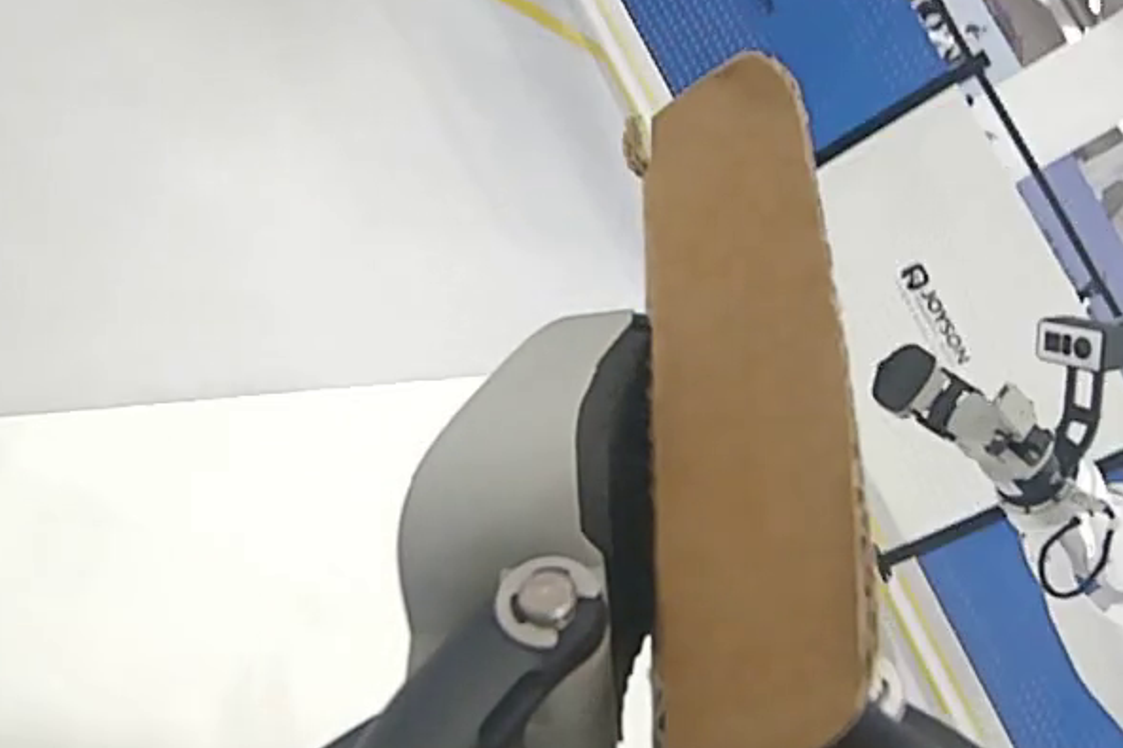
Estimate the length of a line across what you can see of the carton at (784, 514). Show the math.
Real size ~ 2.2 cm
Endpoints: (656, 517), (866, 513)
Size in pixels = sqrt((866 - 656)**2 + (517 - 513)**2) = 210 px
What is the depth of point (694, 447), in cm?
10.1
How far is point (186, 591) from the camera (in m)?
0.315
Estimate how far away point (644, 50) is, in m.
3.672
